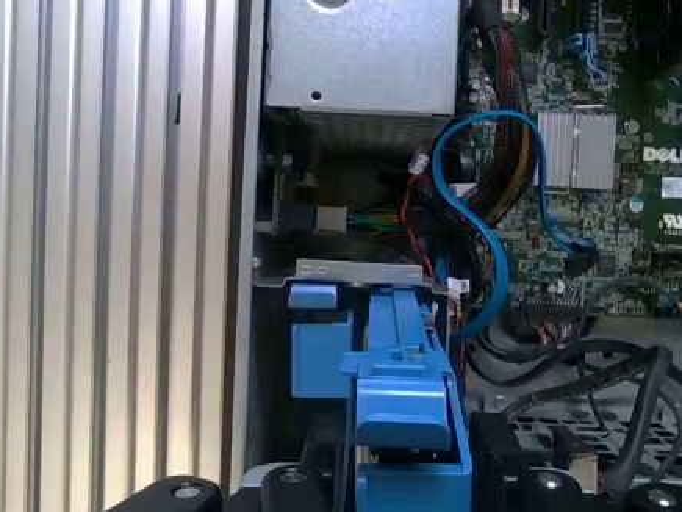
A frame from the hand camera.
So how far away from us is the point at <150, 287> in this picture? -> Close to 0.376 metres.
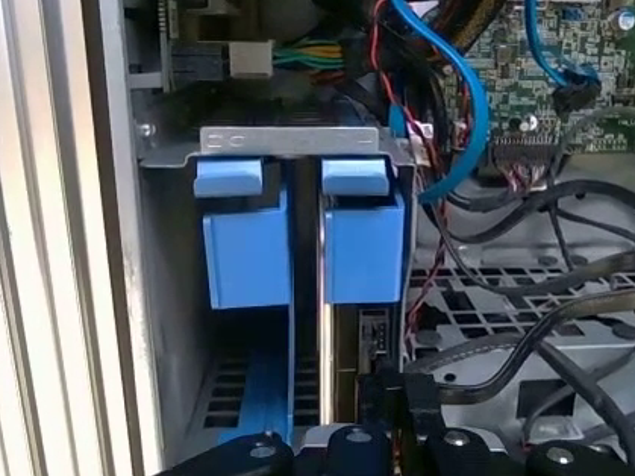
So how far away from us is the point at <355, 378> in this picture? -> Close to 0.175 metres.
